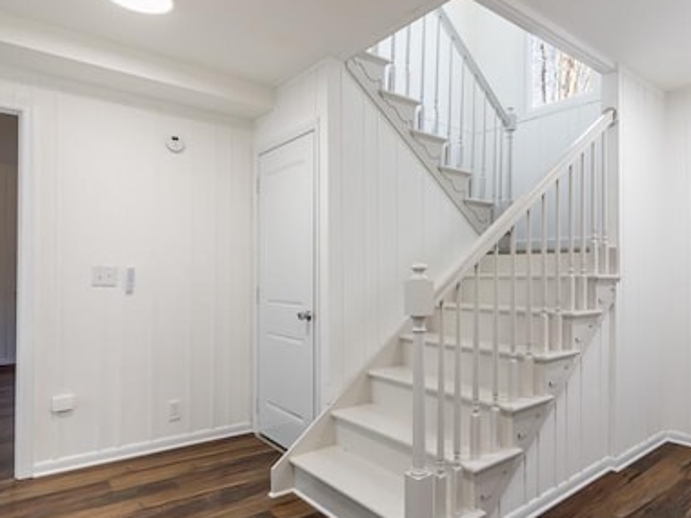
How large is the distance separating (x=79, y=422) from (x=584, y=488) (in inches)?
115

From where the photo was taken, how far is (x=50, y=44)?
2.79m

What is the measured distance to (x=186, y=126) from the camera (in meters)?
3.46

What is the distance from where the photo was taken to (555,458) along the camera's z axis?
2.19m

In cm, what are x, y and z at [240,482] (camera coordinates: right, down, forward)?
(-55, 124, 274)

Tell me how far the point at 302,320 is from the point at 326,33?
5.34 ft

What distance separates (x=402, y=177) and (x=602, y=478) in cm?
212

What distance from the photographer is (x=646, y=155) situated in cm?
279

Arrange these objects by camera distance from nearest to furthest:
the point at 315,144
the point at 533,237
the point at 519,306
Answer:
the point at 519,306, the point at 315,144, the point at 533,237

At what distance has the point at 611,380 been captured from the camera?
249cm

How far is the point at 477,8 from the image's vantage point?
15.2 feet

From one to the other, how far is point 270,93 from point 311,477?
8.01ft

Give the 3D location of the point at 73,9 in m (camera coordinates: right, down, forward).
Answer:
(-1.26, -1.19, 2.62)

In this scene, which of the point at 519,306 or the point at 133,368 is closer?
the point at 519,306

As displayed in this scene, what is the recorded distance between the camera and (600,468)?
2.43 meters

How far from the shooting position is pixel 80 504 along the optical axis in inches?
102

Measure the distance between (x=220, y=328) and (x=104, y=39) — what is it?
1.85m

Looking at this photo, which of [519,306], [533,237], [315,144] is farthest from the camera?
[533,237]

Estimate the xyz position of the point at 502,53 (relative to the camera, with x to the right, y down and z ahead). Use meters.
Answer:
(1.44, -1.85, 4.20)

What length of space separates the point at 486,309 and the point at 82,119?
2.62 m

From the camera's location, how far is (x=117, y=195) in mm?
3262

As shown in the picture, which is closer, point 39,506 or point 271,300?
point 39,506

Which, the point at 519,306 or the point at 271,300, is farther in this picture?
the point at 271,300
